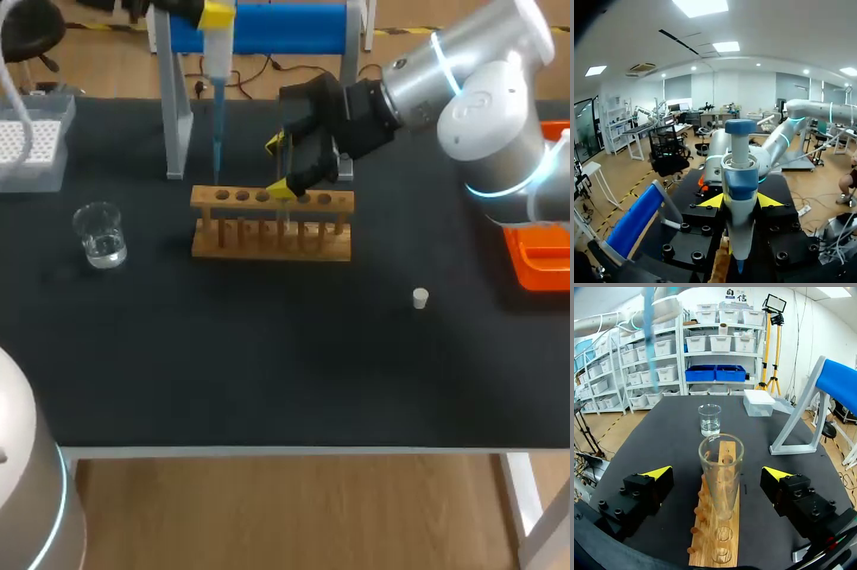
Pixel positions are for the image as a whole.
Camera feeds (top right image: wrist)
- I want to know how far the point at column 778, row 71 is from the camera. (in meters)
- The point at column 778, row 71 sits about 4.134 meters away.
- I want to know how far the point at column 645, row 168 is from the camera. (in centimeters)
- Its depth is about 243.1 centimeters.
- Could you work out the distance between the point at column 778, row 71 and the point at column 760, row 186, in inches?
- Straight line: 205.3 inches.
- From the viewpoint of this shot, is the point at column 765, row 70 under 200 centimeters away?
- No
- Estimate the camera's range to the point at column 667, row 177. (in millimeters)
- The point at column 667, row 177 sits about 2135 millimeters away.
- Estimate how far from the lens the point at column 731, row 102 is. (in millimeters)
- Roughly 5105 millimeters from the viewpoint.
